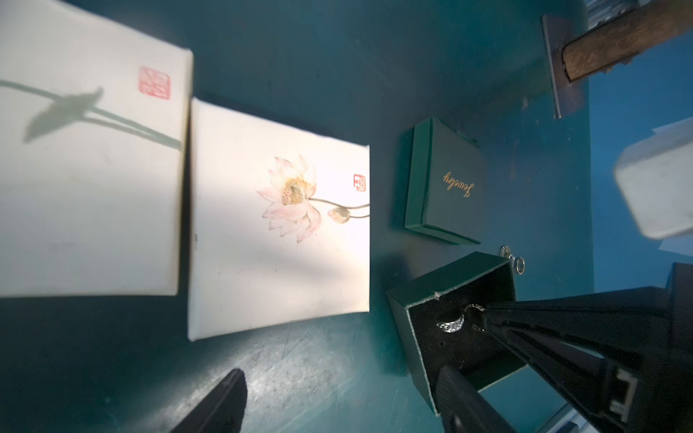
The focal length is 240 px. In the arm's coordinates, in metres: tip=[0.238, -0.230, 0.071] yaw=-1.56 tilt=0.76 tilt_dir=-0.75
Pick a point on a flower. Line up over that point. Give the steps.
Flower: at (292, 215)
Where the gripper would land: (287, 324)
Offset right in the image: about -0.011 m (measured in the arm's xy plane; from this camera angle, the point appears right of the landing spot)
Offset up in the image: about 0.057 m
Image right, in the arm's axes = (cos(yaw), sin(yaw)) = (cos(-1.56), sin(-1.56)) = (0.011, -1.000)
Image up, in the arm's axes = (-sin(yaw), cos(yaw)) = (1.000, 0.011)
Move = offset right * image right + offset up * image up = -0.011 * (0.011, -1.000) + 0.057 * (1.000, 0.011) = (0.057, 0.012) m
New position = tip + move = (0.238, -0.230) + (0.057, 0.012) = (0.295, -0.218) m
Length of the move = sqrt(0.057^2 + 0.012^2) = 0.058 m
Lined up before the move (within 0.02 m)? 0.058 >= 0.02, so no
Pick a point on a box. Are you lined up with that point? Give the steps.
Box: at (446, 197)
Where the gripper would land: (287, 324)
Offset right in the image: about 0.122 m
Offset up in the image: about 0.080 m
Image right, in the arm's axes = (cos(yaw), sin(yaw)) = (cos(-1.56), sin(-1.56)) = (0.011, -1.000)
Image up, in the arm's axes = (-sin(yaw), cos(yaw)) = (1.000, 0.011)
Move = offset right * image right + offset up * image up = 0.122 * (0.011, -1.000) + 0.080 * (1.000, 0.011) = (0.081, -0.121) m
New position = tip + move = (0.238, -0.230) + (0.081, -0.121) = (0.319, -0.351) m
Length of the move = sqrt(0.081^2 + (-0.121)^2) = 0.146 m
Lined up (within 0.02 m)? 0.146 >= 0.02, so no
